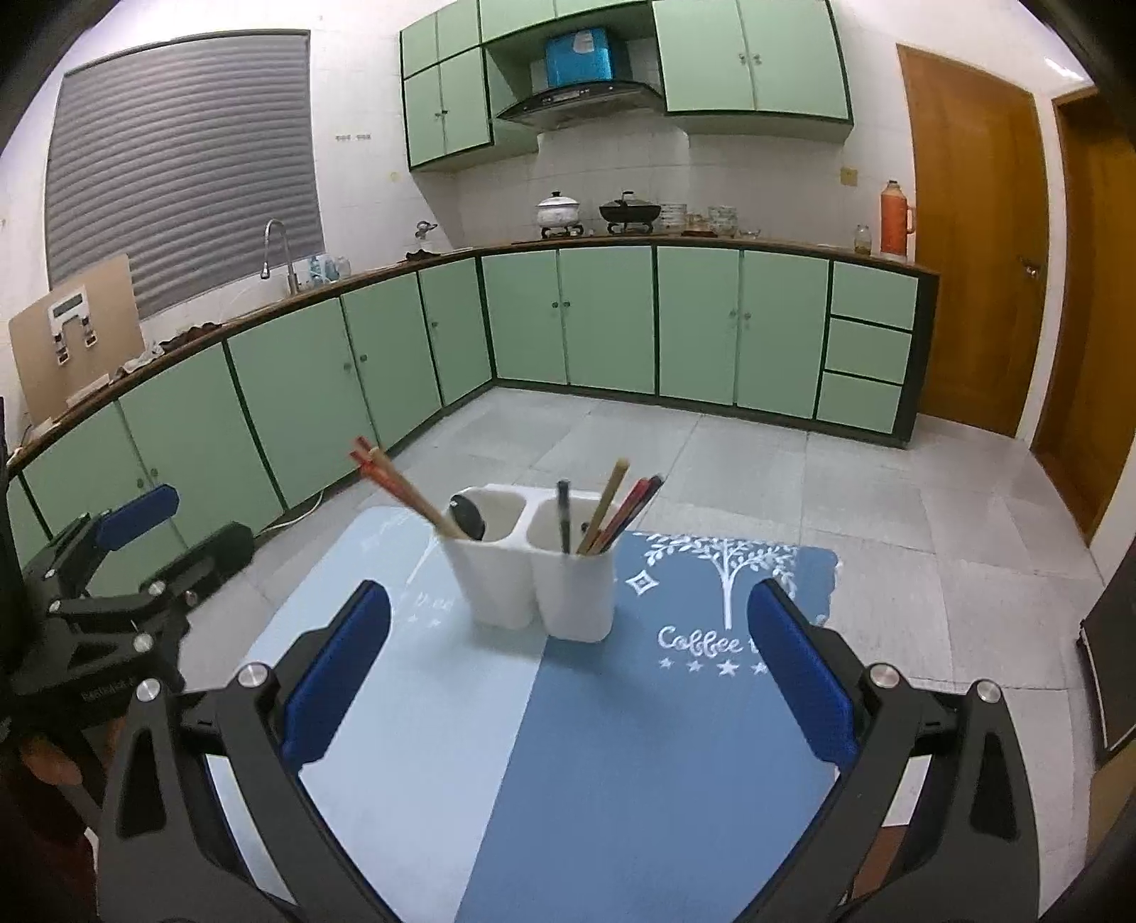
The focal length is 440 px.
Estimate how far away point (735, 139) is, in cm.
158.2
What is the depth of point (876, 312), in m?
1.292
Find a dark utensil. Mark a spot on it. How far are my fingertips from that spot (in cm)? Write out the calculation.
Where the fingertips would meet: at (573, 584), depth ≈ 12.9 cm
Dark utensil: at (463, 510), depth ≈ 38.0 cm
Forward = object depth - fingertip depth = 38.0 - 12.9 = 25.1 cm
Right of the fingertips ≈ -9.6 cm
Down from the fingertips ≈ 0.5 cm
Distance = √(forward² + right² + down²) = √(25.1² + (-9.6)² + 0.5²) = 26.9 cm
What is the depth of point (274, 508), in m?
1.331
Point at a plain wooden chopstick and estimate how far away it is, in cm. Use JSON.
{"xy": [621, 466], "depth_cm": 24.0}
